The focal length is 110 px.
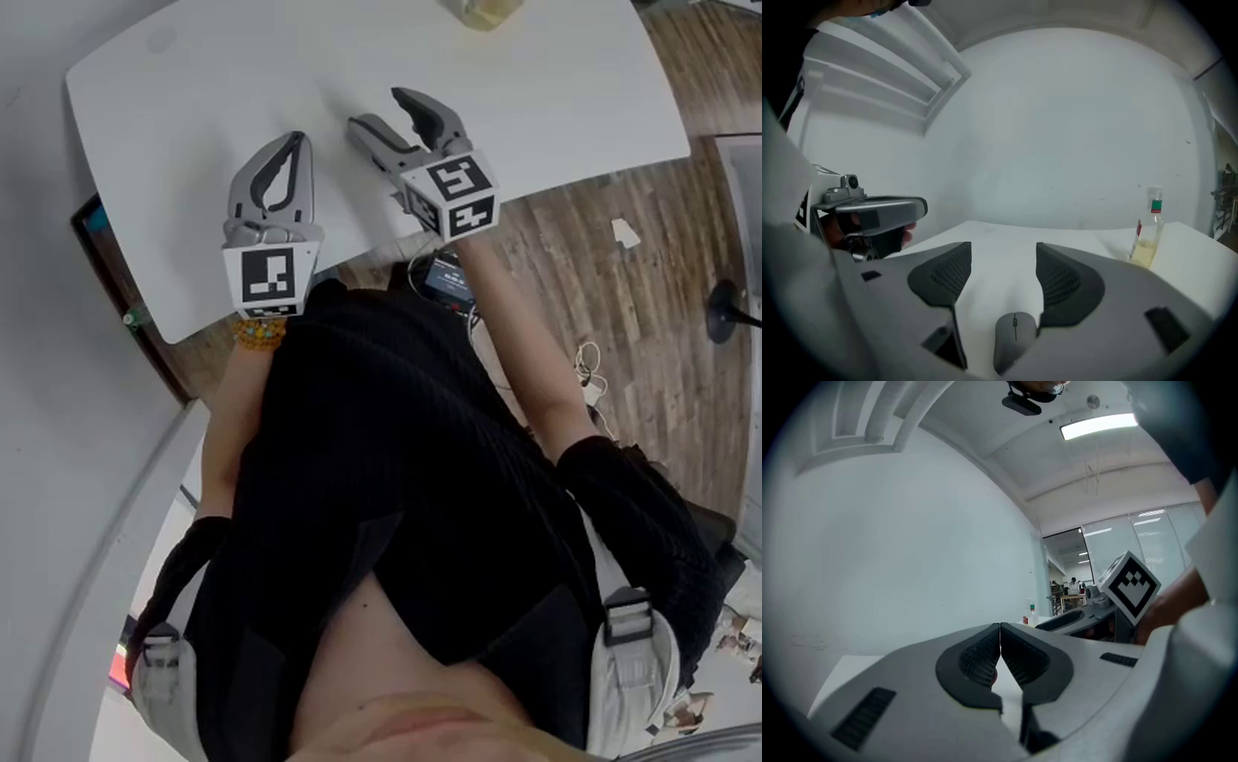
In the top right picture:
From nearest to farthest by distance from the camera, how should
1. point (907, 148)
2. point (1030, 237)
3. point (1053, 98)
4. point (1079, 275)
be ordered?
point (1079, 275), point (1030, 237), point (1053, 98), point (907, 148)

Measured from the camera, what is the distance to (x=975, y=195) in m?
0.706

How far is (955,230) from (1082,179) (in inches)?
26.48

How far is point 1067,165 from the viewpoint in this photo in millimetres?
521

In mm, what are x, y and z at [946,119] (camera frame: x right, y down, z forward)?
(-402, -507, 701)

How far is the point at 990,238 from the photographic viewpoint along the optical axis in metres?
0.425

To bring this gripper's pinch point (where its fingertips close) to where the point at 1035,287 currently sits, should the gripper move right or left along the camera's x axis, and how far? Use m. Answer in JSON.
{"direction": "right", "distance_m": 0.080}

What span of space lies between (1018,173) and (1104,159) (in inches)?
18.51

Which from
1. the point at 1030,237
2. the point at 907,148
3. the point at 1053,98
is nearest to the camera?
the point at 1030,237

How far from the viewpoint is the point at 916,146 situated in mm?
690

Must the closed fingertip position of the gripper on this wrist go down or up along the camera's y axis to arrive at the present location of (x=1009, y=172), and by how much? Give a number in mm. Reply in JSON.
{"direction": "up", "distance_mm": 143}

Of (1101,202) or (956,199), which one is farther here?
(956,199)

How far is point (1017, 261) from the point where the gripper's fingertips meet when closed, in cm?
24.2

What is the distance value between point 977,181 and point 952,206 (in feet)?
0.947

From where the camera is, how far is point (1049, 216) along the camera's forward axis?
574 mm

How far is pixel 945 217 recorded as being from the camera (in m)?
0.812

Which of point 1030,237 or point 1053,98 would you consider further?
point 1053,98

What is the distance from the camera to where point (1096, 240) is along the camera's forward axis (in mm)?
316

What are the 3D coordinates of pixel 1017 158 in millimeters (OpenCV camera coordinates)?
(83, -162, 601)

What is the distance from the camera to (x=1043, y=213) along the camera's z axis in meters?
0.584

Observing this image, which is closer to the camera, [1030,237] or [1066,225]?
[1030,237]

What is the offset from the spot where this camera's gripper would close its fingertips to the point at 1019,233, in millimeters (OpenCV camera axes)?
(85, 140, 354)

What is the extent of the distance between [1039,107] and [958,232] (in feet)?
2.511

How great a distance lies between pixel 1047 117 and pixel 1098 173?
398 mm

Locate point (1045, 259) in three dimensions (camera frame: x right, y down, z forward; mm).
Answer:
(35, 57, 78)

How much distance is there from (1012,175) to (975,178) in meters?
0.231

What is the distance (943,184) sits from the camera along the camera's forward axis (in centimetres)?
78.2
